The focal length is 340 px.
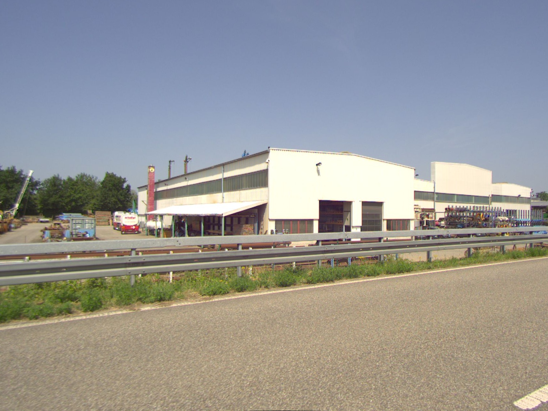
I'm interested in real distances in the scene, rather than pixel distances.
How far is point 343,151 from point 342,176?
2.38m

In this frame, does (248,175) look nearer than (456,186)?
Yes

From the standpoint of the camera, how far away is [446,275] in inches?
277

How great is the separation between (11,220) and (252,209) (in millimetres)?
59325

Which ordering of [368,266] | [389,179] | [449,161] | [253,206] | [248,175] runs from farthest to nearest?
[449,161] > [389,179] > [248,175] > [253,206] > [368,266]

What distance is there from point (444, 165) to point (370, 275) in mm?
60553

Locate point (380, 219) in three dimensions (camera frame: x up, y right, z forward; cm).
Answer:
(-151, 1184, 3707)

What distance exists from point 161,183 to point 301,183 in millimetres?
34790

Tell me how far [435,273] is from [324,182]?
25472 mm

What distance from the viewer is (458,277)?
22.5 ft

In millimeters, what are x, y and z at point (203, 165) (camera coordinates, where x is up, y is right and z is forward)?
(4633, -8586, 41438)

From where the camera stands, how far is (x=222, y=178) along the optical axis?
36797 millimetres

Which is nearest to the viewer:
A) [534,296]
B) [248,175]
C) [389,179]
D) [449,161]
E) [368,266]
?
[534,296]

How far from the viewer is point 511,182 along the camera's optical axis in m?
74.5

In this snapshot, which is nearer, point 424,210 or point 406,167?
point 406,167

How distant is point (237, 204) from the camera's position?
2819cm

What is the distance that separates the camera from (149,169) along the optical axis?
59.0 metres

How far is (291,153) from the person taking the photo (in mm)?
30257

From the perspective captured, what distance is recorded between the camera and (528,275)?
7.20 meters

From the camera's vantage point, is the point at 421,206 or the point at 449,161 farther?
the point at 449,161

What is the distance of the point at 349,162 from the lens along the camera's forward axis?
112ft

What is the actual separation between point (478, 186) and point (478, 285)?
71006 millimetres

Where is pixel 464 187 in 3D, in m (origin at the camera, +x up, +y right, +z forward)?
(3.24, 36.40, 63.51)
